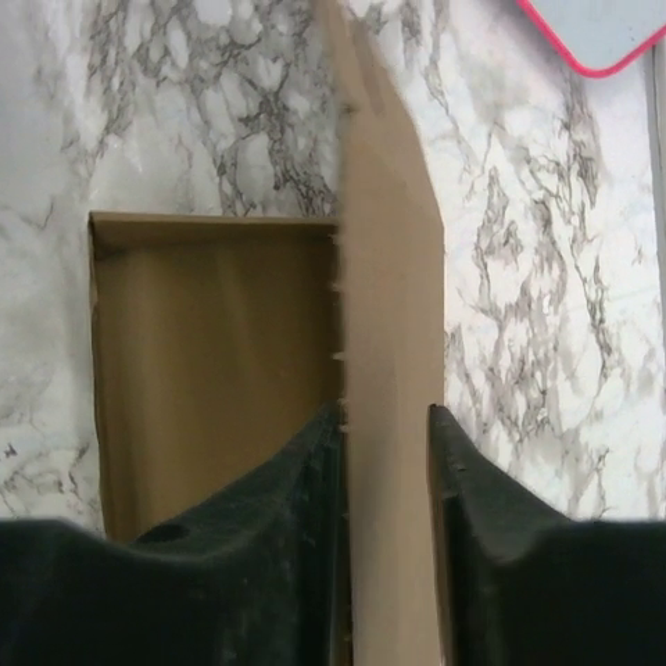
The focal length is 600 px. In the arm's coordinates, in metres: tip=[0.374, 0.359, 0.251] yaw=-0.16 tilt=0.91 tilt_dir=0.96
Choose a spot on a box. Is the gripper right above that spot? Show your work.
Box: pixel (222, 325)
Where the gripper would land: (208, 341)
Error right in the picture: about 0.009 m
Error up in the picture: about 0.009 m
Picture right, in the arm's axes = (cos(yaw), sin(yaw)) = (cos(-0.16), sin(-0.16)) = (0.987, -0.159)
Picture up, in the arm's axes = (-sin(yaw), cos(yaw)) = (0.159, 0.987)
Move = error right * picture right + error up * picture up = 0.009 * (0.987, -0.159) + 0.009 * (0.159, 0.987) = (0.010, 0.007) m
Target = tip + move = (0.374, 0.359) + (0.010, 0.007) = (0.384, 0.366) m
Distance to move = sqrt(0.010^2 + 0.007^2) = 0.012 m
Lined up (within 0.02 m)? 0.012 < 0.02, so yes
